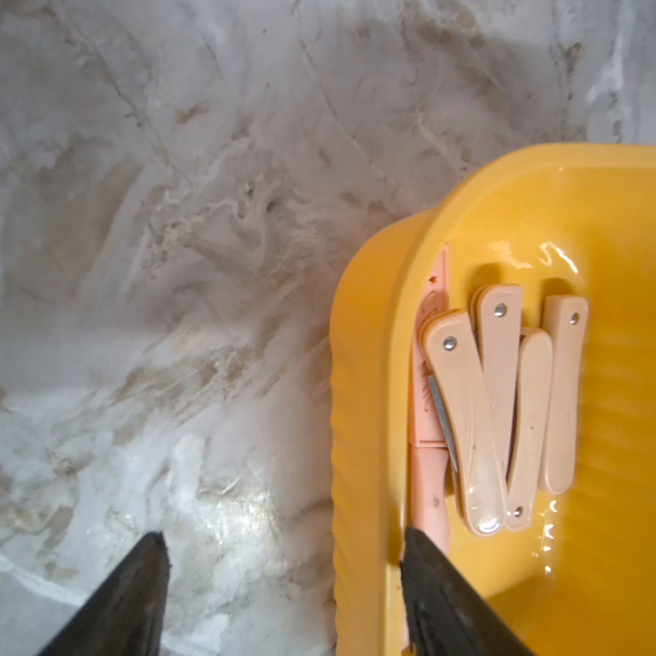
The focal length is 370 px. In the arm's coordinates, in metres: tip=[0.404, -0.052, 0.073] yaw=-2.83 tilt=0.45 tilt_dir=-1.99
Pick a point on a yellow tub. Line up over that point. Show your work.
Yellow tub: pixel (632, 226)
Where the gripper would land: (241, 452)
Error right in the image: about 0.153 m
Error up in the image: about 0.086 m
Image right, in the arm's axes = (cos(yaw), sin(yaw)) = (cos(-2.83), sin(-2.83)) = (-0.952, -0.307)
Image up, in the arm's axes = (-sin(yaw), cos(yaw)) = (0.307, -0.952)
Move = error right * image right + error up * image up = 0.153 * (-0.952, -0.307) + 0.086 * (0.307, -0.952) = (-0.119, -0.129) m
Target = tip + move = (0.404, -0.052) + (-0.119, -0.129) = (0.285, -0.181) m
Length of the move = sqrt((-0.119)^2 + (-0.129)^2) = 0.176 m
Lined up before the move (within 0.02 m)? 0.176 >= 0.02, so no
